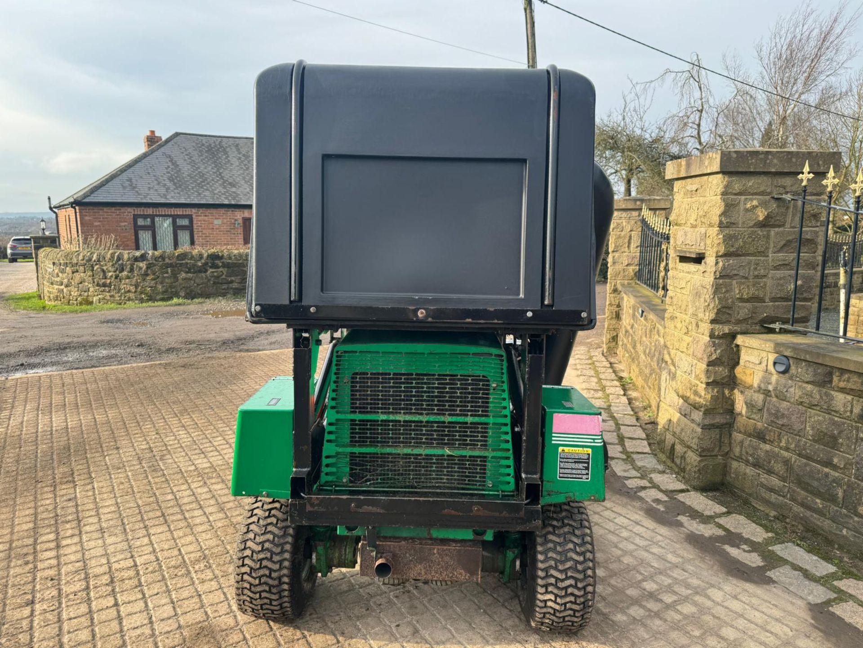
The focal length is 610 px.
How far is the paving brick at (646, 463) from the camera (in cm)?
556.2
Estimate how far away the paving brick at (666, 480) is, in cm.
510.9
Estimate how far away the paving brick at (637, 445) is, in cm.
597.3
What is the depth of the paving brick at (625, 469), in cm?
543.2
